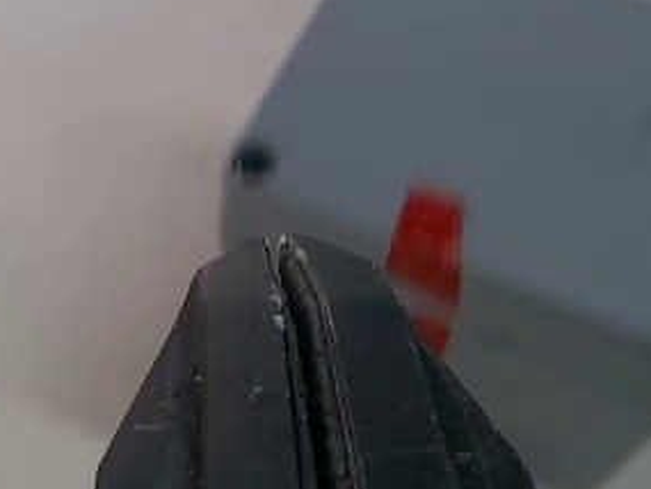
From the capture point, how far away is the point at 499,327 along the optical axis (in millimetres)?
143

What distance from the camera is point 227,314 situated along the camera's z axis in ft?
0.248

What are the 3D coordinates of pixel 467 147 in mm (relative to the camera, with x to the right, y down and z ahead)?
(22, -15, 147)

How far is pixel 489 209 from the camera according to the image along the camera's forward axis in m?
0.140

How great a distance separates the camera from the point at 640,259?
0.454 ft

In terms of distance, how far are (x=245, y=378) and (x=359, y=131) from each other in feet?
0.276

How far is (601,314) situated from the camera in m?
0.133

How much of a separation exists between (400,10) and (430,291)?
5.6 cm

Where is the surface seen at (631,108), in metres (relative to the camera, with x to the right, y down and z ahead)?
(0.050, -0.022, 0.155)

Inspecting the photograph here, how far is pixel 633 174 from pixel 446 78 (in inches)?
1.31

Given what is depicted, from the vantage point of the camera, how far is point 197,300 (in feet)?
0.258

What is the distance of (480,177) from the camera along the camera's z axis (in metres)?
0.144

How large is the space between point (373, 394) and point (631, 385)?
85 millimetres

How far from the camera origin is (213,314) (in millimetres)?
75

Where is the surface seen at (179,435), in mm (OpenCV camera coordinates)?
(-11, 14, 67)

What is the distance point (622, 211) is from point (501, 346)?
2.7cm

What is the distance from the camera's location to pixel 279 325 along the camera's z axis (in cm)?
7.6
